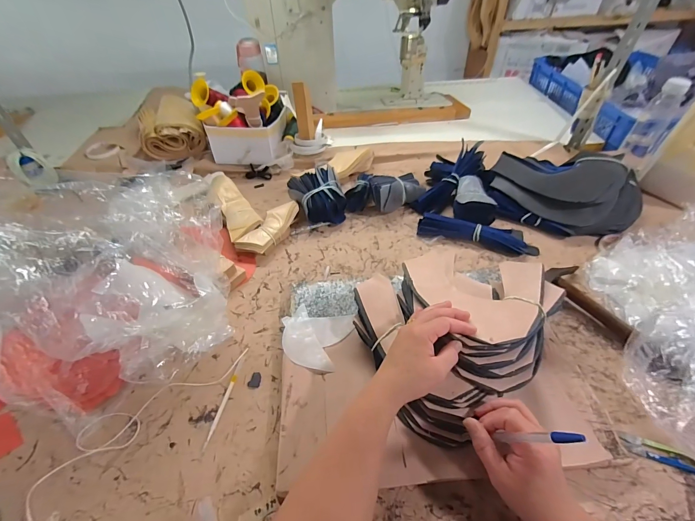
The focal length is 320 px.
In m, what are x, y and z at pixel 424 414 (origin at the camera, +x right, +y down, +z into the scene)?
(0.092, 0.184, 0.385)

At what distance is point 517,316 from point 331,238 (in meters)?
0.368

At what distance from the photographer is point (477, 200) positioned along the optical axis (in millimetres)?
627

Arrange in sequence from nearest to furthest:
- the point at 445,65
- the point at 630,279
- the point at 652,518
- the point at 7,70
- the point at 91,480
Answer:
the point at 652,518
the point at 91,480
the point at 630,279
the point at 7,70
the point at 445,65

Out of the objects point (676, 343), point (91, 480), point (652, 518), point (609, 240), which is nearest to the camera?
point (652, 518)

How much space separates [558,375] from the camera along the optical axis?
42.9 cm

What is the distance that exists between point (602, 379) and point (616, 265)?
0.212 meters

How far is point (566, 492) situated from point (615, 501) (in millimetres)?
114

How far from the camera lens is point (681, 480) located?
1.194ft

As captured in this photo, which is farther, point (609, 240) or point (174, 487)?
point (609, 240)

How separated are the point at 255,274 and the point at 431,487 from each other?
0.422 m

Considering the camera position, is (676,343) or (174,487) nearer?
(174,487)

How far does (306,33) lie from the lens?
851 millimetres

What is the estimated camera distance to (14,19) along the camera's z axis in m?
1.096

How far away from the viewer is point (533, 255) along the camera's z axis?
0.608 m

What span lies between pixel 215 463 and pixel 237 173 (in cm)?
64.5

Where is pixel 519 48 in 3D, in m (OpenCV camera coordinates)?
(0.987, -1.217, 1.848)

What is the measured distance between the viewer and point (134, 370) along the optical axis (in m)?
0.426

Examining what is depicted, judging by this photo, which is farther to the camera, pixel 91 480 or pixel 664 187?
pixel 664 187

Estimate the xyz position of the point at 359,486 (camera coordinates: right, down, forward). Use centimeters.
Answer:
(1.2, 21.7, 31.0)

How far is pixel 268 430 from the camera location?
413 millimetres

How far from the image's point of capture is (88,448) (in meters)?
0.394

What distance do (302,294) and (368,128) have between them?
0.630 meters
